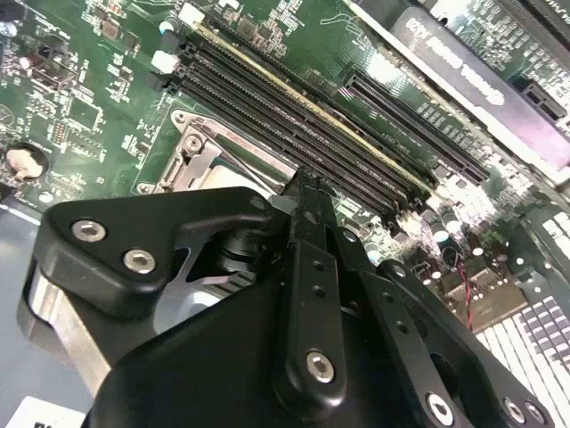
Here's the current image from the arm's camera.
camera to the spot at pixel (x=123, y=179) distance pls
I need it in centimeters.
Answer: Close to 21.3 cm.
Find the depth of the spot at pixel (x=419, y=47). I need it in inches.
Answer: It's about 3.6 in away.
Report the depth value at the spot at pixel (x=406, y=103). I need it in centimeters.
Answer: Around 17.0 cm.
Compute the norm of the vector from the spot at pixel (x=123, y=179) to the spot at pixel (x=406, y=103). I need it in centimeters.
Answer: I get 16.5 cm.
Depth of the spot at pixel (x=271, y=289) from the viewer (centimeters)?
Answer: 8.5 cm from the camera.
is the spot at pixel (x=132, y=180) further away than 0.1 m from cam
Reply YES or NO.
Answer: YES
